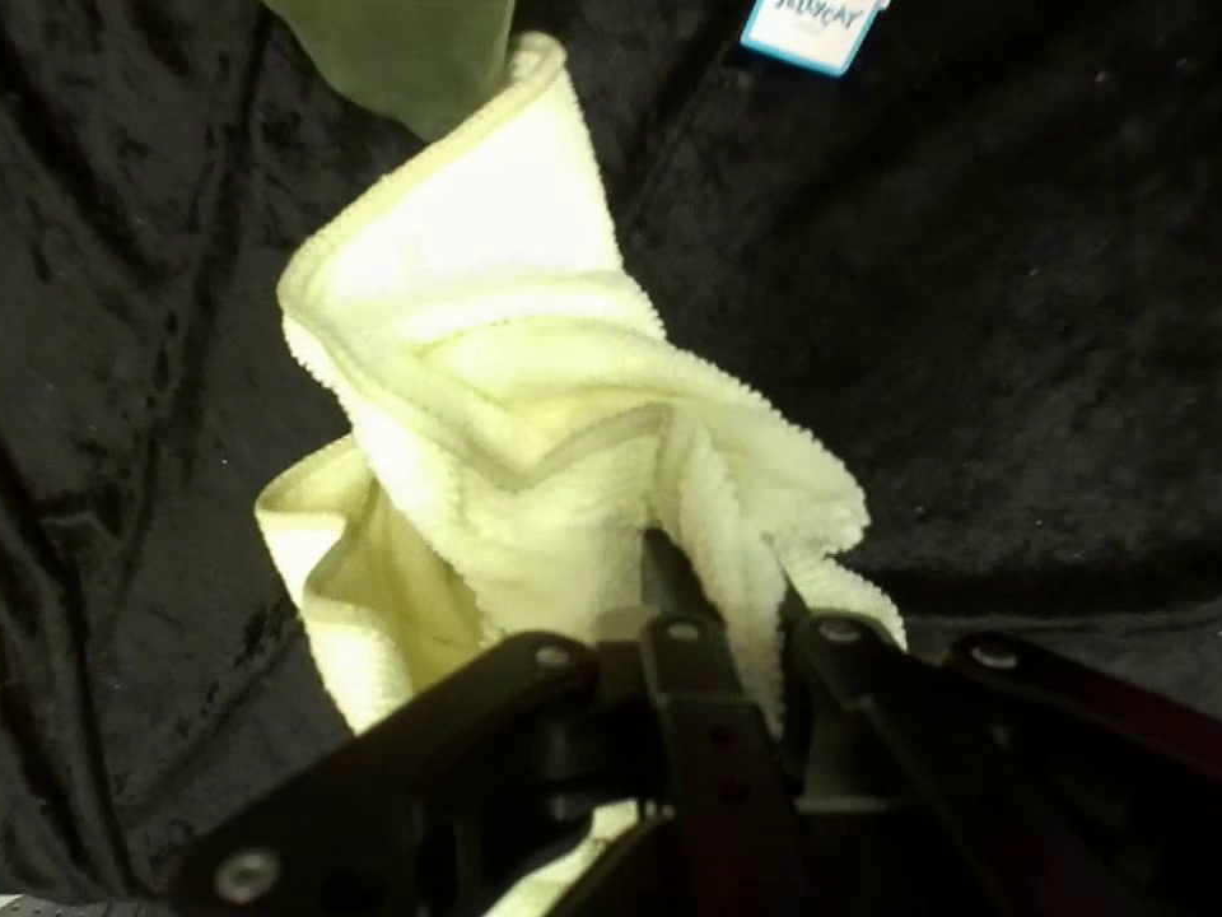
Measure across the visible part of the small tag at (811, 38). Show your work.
Actual size ~ 3.4 cm
Endpoints: (741, 38), (863, 38)
Apparent size = 863 - 741 = 122 px
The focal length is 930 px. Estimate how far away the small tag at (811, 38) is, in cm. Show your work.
Distance = focal length * actual size / apparent size = 930 * 3.4 / 122 = 25.9 cm
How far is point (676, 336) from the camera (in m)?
0.29
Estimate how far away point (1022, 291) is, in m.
0.28
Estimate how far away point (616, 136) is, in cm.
27.5
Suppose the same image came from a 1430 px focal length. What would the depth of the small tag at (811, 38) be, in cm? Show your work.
Distance = focal length * actual size / apparent size = 1430 * 3.4 / 122 = 39.9 cm
